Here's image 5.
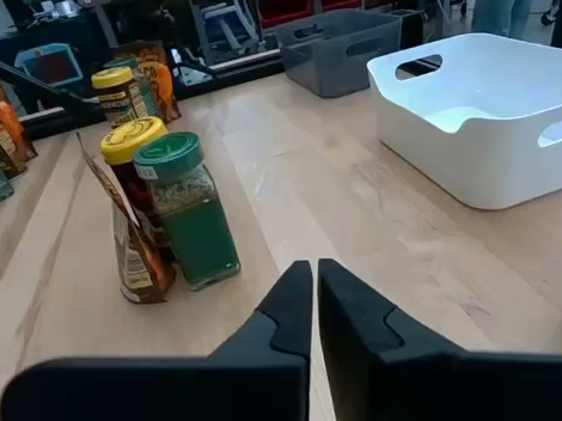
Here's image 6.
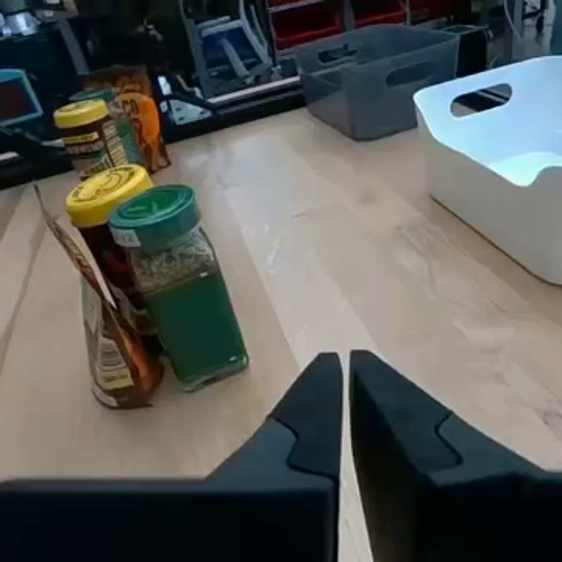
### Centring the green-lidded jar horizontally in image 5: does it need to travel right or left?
right

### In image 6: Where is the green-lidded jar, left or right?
left

